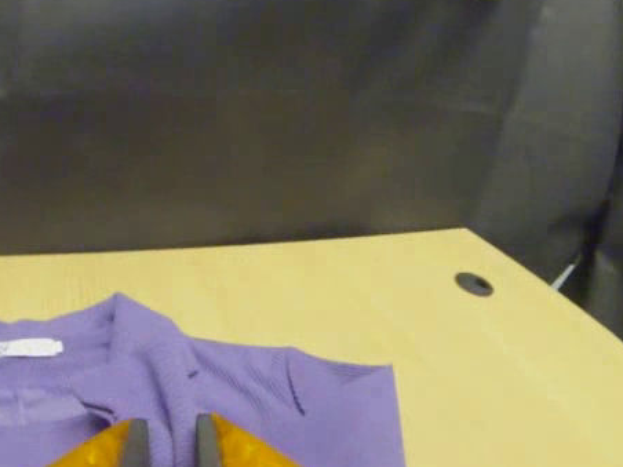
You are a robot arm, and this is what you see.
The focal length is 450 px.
Query: How much further away from here is point (429,272) than the wooden table at (531,375)? Measure in centimeters. Number only.
Result: 16.5
Query: Estimate, in the real 3D scene, the distance from the wooden table at (531,375) to point (429,272). Measure in centimeters. Number only.
Result: 21.3
Query: Tell me how far into the scene point (382,247) sits, measured from the camera. Measure in centimeters. Number only.
Result: 60.7
Query: How far does point (95,152) sit from point (241,250)? Measure in centimeters. Number only.
Result: 22.0
Query: distance from camera to point (113,210)? Measure in centimeters. Number only.
Result: 44.1
